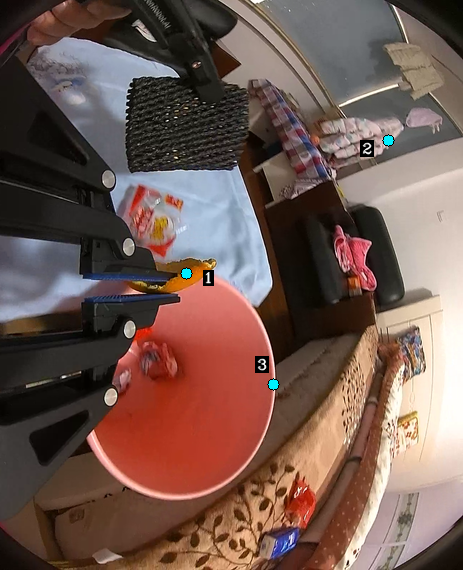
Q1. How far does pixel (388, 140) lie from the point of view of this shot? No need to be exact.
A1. I'd say 43 inches.

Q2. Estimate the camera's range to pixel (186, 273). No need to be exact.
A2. About 5 inches.

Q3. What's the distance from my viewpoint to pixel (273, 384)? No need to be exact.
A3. Its depth is about 10 inches.

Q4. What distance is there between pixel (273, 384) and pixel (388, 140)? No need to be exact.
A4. About 78 inches apart.

